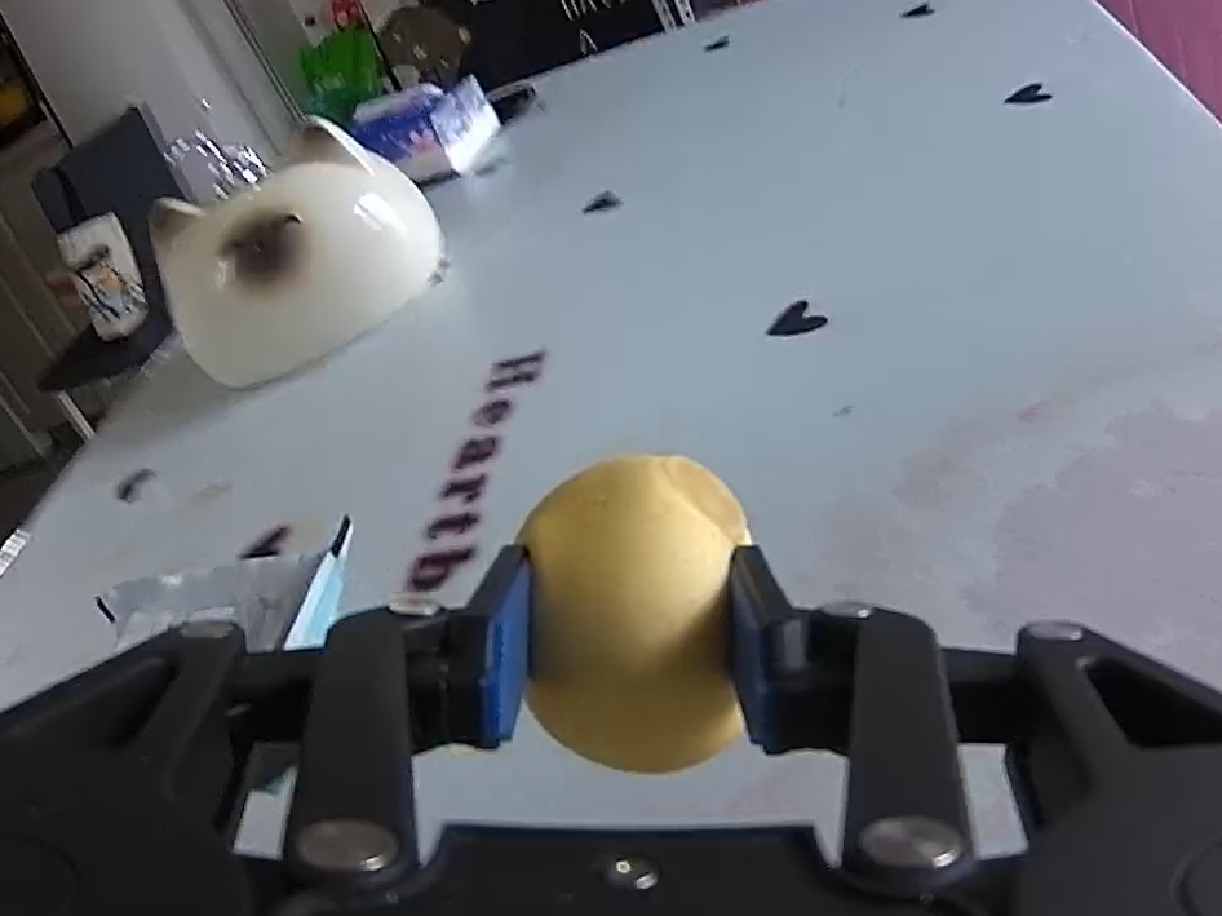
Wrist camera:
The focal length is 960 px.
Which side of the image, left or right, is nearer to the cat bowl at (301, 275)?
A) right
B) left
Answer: B)
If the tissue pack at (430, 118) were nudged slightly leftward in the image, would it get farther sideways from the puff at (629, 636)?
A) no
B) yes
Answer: B)
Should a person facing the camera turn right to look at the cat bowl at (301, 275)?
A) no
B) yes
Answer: B)
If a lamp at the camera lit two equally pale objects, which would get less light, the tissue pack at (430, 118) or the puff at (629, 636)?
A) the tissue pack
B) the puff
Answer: A)
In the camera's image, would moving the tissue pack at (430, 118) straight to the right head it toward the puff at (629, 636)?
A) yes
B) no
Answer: A)
